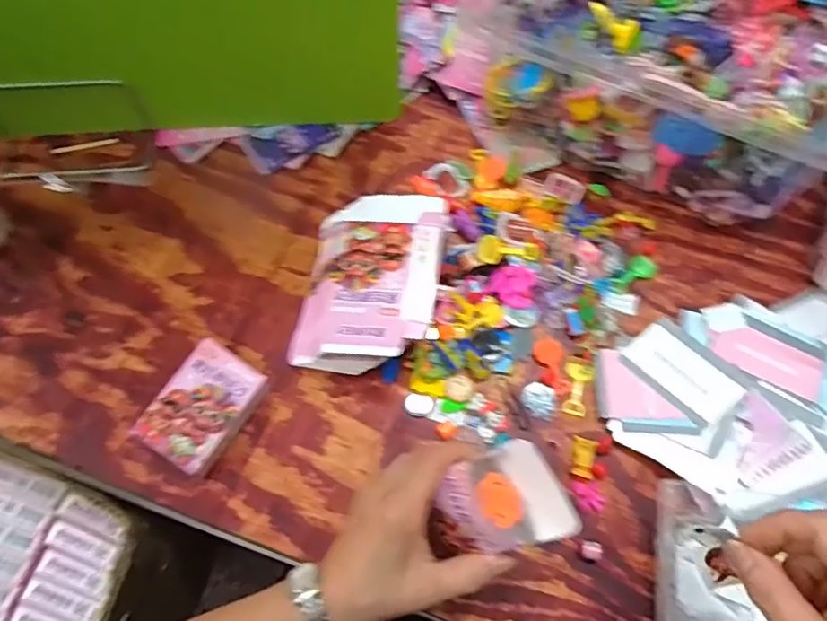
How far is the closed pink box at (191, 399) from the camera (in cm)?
48.1
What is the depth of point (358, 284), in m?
0.48
